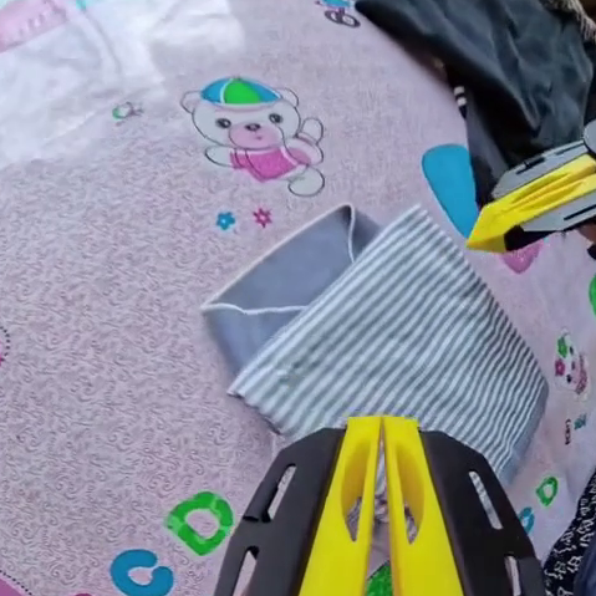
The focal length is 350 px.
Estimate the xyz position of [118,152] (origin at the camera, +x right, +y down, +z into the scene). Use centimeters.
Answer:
(-15.0, -13.0, 27.9)

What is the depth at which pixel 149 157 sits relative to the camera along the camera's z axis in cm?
28.7

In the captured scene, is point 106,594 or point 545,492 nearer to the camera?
point 106,594

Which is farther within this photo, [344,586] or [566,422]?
[566,422]

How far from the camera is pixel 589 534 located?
32.5 cm

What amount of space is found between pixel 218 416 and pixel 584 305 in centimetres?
64.9

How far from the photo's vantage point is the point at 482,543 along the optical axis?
0.188 ft

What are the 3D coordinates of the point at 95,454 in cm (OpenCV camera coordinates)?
(-14.4, 9.3, 20.7)

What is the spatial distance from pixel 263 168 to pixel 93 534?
0.319 metres

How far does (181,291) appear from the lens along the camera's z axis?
26.4cm

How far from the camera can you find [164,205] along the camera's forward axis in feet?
0.918

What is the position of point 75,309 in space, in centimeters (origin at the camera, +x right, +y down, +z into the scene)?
(-15.8, -0.4, 23.3)

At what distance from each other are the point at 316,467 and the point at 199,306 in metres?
0.196

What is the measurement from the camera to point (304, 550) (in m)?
0.063

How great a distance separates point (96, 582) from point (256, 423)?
0.174 m

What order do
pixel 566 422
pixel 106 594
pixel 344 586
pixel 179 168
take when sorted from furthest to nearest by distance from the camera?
pixel 566 422 > pixel 179 168 > pixel 106 594 > pixel 344 586

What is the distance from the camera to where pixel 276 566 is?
0.195ft

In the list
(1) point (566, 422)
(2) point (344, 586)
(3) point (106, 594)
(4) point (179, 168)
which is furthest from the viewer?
(1) point (566, 422)

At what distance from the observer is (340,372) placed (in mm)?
270

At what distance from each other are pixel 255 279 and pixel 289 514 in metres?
0.225

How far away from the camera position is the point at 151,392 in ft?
0.763

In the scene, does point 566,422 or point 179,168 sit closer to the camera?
point 179,168

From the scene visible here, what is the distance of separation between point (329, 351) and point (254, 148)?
199 mm
